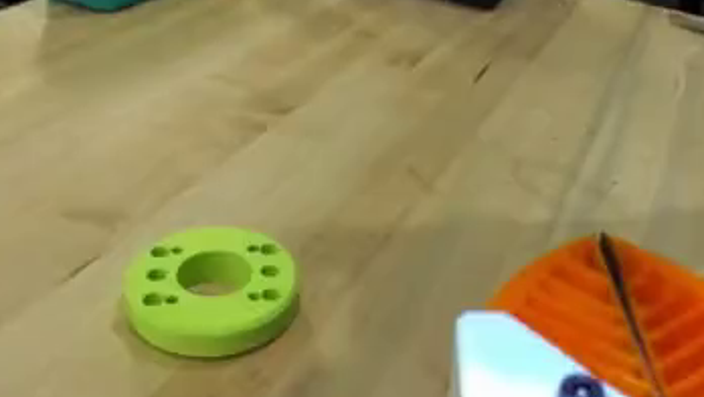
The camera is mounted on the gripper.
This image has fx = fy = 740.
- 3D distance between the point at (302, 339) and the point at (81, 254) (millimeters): 143
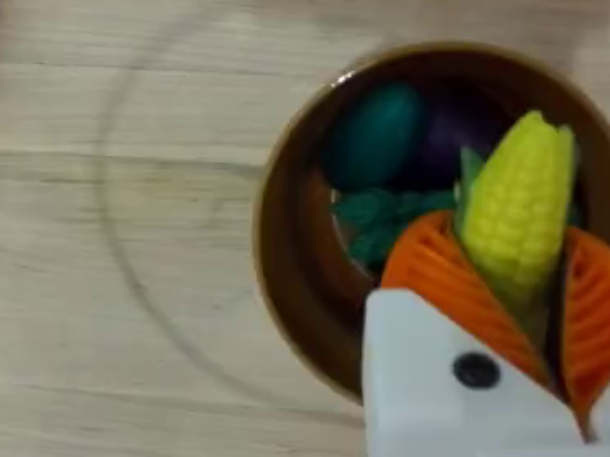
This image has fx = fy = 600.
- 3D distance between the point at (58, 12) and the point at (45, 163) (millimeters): 82
